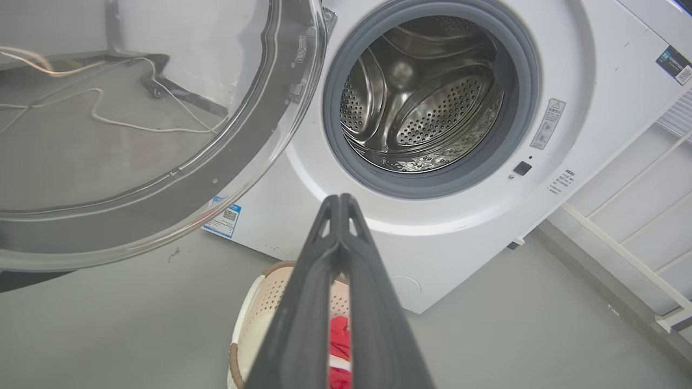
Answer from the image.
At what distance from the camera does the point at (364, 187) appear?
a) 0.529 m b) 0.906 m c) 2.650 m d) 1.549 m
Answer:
a) 0.529 m
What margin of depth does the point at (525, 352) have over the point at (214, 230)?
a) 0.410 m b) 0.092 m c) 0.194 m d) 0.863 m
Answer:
c) 0.194 m
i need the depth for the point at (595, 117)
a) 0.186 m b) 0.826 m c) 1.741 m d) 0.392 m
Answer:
d) 0.392 m
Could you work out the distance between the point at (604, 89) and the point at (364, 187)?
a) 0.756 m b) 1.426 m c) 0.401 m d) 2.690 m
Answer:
c) 0.401 m
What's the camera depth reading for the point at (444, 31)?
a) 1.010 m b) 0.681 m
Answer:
b) 0.681 m
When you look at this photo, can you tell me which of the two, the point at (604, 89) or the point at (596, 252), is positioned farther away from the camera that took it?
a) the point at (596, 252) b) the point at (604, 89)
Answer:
a) the point at (596, 252)
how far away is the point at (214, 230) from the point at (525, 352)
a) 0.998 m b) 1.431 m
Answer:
a) 0.998 m
